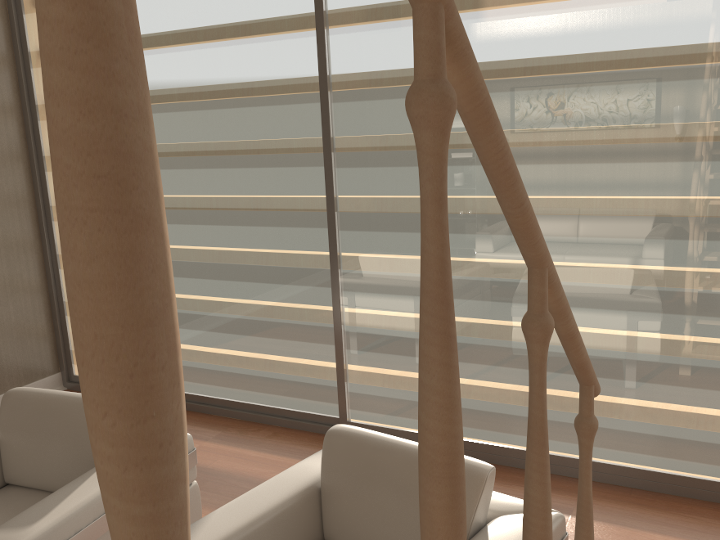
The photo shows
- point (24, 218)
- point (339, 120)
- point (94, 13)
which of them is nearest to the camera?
point (94, 13)

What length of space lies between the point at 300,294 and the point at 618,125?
6.04 ft

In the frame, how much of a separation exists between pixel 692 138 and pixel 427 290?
255cm

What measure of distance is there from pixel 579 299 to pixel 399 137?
113 cm

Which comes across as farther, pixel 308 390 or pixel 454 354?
pixel 308 390

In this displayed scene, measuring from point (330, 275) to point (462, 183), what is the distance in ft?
2.88

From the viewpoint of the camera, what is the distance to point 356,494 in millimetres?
2192

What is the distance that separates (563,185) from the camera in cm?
316

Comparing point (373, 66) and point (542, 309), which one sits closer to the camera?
point (542, 309)

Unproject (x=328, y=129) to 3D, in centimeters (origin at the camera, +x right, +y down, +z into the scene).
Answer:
(-16, -70, 365)

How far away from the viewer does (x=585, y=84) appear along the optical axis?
3.04 meters

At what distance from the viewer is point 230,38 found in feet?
12.6

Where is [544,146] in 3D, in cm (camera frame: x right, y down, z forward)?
(81, -54, 317)

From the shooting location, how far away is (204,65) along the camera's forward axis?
396cm

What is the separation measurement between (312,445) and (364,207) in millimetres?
1317

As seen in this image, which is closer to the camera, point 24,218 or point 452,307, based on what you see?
point 452,307

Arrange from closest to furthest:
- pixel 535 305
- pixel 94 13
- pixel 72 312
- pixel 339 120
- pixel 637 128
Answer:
pixel 94 13, pixel 72 312, pixel 535 305, pixel 637 128, pixel 339 120

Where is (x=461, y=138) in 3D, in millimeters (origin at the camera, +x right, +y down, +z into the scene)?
(465, -603, 3338)

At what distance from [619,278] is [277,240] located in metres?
1.79

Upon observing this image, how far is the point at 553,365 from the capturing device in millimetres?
3342

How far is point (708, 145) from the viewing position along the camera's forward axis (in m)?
2.87

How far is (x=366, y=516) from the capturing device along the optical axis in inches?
85.2

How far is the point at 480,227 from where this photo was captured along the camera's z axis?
3.38 meters
